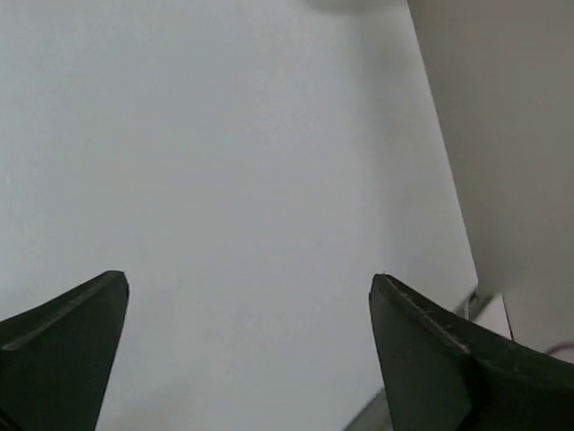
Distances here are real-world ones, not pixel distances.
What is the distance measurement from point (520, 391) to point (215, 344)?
25.9cm

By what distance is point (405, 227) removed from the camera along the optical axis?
1.749 feet

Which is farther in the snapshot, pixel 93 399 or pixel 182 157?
pixel 182 157

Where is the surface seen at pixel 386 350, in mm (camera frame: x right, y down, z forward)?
(27, 38, 129)

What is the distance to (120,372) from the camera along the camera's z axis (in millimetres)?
248

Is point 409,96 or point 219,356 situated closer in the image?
point 219,356

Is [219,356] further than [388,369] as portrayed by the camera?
Yes

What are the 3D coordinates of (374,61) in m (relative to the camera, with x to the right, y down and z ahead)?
(0.099, -0.175, 0.540)

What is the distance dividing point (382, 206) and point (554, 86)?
0.984ft

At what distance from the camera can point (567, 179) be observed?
0.631 metres

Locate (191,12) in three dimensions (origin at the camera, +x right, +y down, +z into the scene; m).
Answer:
(-0.069, -0.146, 0.335)

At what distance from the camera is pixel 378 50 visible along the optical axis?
1.822 ft

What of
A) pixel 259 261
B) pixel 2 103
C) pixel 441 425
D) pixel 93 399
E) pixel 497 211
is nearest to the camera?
pixel 441 425

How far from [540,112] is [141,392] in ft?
1.963

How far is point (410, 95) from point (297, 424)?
1.410 feet

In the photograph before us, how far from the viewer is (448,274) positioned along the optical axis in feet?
1.996

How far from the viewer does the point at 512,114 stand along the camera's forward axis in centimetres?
64.0

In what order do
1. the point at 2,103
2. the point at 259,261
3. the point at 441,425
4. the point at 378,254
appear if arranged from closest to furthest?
the point at 441,425 < the point at 2,103 < the point at 259,261 < the point at 378,254

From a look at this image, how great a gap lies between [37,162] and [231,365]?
0.575ft

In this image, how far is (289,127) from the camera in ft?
1.314

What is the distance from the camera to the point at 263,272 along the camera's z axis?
1.138ft

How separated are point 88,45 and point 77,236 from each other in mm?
113

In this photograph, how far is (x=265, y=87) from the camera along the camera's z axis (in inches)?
15.11
